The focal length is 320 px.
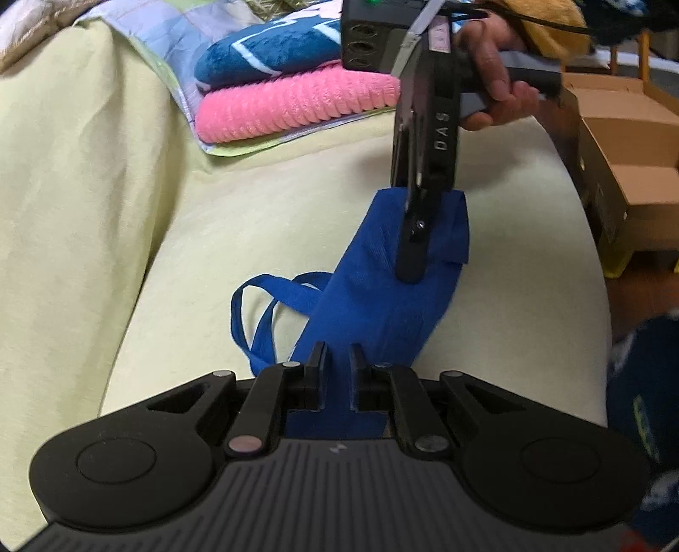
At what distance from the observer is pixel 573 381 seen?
0.584 feet

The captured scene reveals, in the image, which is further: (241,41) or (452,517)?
(241,41)

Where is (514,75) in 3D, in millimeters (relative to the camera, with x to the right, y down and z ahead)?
(150, -179, 198)

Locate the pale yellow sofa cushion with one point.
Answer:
(262,221)

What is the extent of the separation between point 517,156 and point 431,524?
388 mm

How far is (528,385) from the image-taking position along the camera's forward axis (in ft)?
0.633

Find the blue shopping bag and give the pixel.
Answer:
(382, 297)

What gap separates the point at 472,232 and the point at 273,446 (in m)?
0.277

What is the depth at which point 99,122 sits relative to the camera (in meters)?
0.374

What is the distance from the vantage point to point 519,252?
0.252m

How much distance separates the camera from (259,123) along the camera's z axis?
554mm

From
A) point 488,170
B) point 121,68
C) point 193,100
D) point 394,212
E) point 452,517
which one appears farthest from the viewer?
point 193,100

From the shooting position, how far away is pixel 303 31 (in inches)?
17.43

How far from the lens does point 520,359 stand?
206 millimetres

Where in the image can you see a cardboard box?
[628,170]

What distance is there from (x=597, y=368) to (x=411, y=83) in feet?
0.874

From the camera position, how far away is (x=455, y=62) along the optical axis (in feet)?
0.520

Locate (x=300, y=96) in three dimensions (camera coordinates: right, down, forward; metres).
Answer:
(-0.072, -0.336, 0.497)

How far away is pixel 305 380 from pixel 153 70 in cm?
70.7

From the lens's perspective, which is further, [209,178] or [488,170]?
[209,178]
